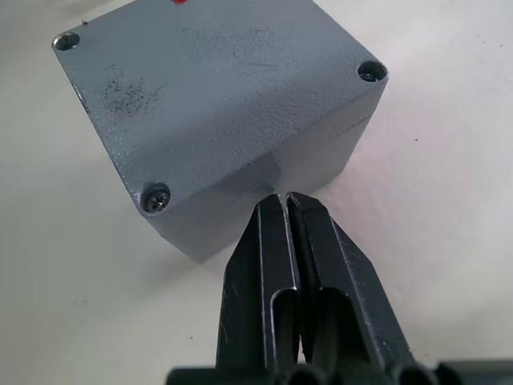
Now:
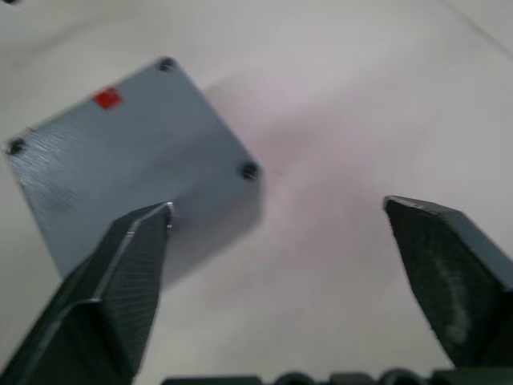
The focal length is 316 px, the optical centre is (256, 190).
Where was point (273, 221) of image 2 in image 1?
[365, 179]
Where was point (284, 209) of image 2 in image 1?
[378, 166]
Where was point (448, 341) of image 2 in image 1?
on the gripper
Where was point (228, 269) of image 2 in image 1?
hidden
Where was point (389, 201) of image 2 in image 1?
on the gripper
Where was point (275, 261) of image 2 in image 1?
[371, 224]
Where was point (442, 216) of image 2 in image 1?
on the gripper
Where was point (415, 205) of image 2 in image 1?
on the gripper
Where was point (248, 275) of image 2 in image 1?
hidden
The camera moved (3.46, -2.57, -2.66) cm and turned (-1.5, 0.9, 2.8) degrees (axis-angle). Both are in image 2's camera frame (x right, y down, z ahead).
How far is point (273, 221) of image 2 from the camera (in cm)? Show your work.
Same point in image 1: (365, 179)
Lens distortion: small
Without the rotation = (365, 179) rotated by (1.5, -0.9, -2.8) degrees = (359, 166)
Parallax in x = 359 - 273 = 86 px
Pixels from centre = 359 - 256 = 103 px
Depth = (focal length * move right - pixels from centre * move ahead) / parallax = (316 * 3.46 - 103 * (-2.66)) / 86 = (1093.36 - (-273.98)) / 86 = 1367.34 / 86 = 15.9 cm
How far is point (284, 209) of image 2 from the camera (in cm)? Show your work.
Same point in image 1: (378, 166)
Lens distortion: small
Without the rotation = (378, 166) rotated by (1.5, -0.9, -2.8) degrees = (371, 152)
Parallax in x = 371 - 284 = 87 px
Pixels from centre = 371 - 256 = 115 px
Depth = (focal length * move right - pixels from centre * move ahead) / parallax = (316 * 3.46 - 115 * (-2.66)) / 87 = (1093.36 - (-305.9)) / 87 = 1399.26 / 87 = 16.1 cm
